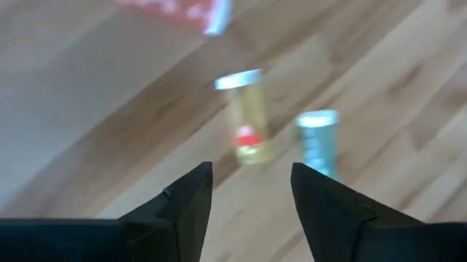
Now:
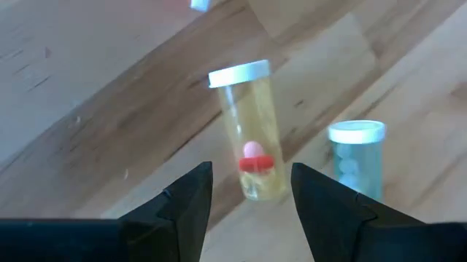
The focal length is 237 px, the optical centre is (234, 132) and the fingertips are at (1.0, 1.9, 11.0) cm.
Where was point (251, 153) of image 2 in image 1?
[246, 133]
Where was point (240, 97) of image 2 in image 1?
[238, 95]
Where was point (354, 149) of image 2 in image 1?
[317, 131]
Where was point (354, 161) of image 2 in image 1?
[318, 140]
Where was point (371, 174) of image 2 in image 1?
[329, 148]
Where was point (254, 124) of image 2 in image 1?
[249, 113]
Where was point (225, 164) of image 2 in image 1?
[227, 141]
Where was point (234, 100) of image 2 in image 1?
[233, 97]
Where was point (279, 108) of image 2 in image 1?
[266, 102]
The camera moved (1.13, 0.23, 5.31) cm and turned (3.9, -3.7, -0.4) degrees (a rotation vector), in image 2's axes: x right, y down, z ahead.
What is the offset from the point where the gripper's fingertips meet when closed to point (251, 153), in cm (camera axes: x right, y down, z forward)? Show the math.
Match in image 1: (246, 133)
Lens distortion: small
Corrected for the turn = (246, 133) rotated by (-3.9, 3.7, 0.4) degrees = (261, 149)
Parallax in x = 261 − 251 = 10 px
Pixels from centre = 261 − 234 = 27 px
Depth = (focal length × move right − pixels from centre × move ahead) / parallax = (237 × 1.13 − 27 × 5.31) / 10 = (267.81 − 143.37) / 10 = 124.44 / 10 = 12.4 cm
Right of the camera = (x − centre x) × depth / focal length = (251 − 234) × 12.4 / 237 = 0.9 cm
Down from the camera = (y − centre y) × depth / focal length = (153 − 132) × 12.4 / 237 = 1.1 cm
Offset = (right, down, depth) − fingertips = (0.9, 1.1, 12.4) − (1.0, 1.9, 11.0) = (-0.1, -0.8, 1.4) cm
Between the fingers? no
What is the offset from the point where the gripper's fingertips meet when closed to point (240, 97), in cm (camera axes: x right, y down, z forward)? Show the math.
Match in image 1: (238, 95)
Lens distortion: small
Corrected for the turn = (238, 95) rotated by (-3.9, 3.7, 0.4) degrees = (253, 111)
Parallax in y = 111 − 97 = 14 px
Pixels from centre = 111 − 132 = -21 px
Depth = (focal length × move down − pixels from centre × move ahead) / parallax = (237 × 0.23 − (-21) × 5.31) / 14 = (54.51 − (-111.51)) / 14 = 166.02 / 14 = 11.9 cm
Right of the camera = (x − centre x) × depth / focal length = (240 − 234) × 11.9 / 237 = 0.3 cm
Down from the camera = (y − centre y) × depth / focal length = (97 − 132) × 11.9 / 237 = -1.8 cm
Offset = (right, down, depth) − fingertips = (0.3, -1.8, 11.9) − (1.0, 1.9, 11.0) = (-0.7, -3.7, 0.9) cm
Between the fingers? no
